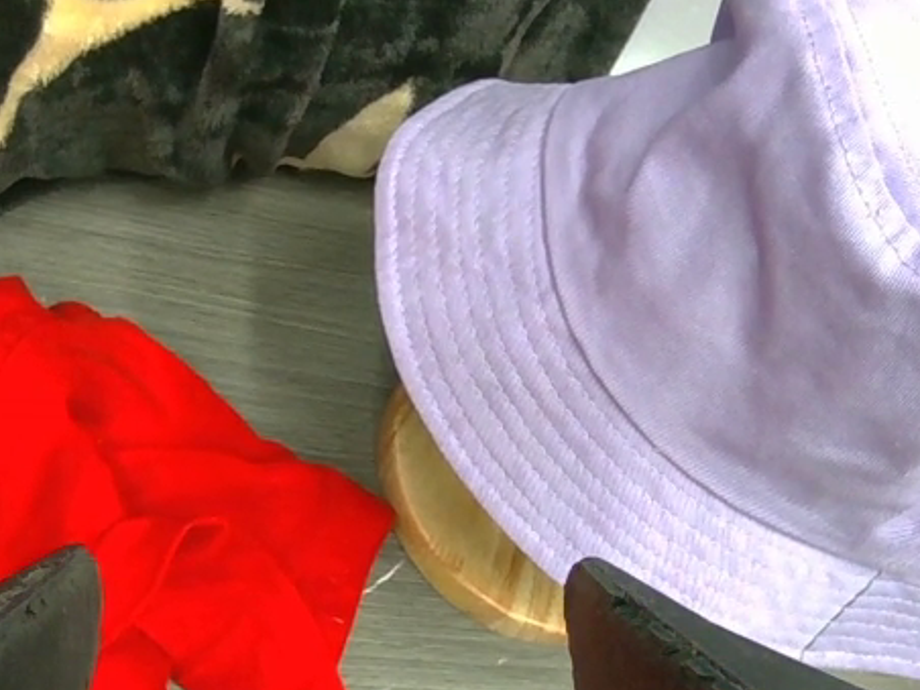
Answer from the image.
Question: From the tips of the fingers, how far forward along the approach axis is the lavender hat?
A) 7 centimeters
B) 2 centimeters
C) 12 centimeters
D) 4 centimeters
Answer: A) 7 centimeters

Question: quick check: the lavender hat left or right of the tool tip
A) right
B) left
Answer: A) right

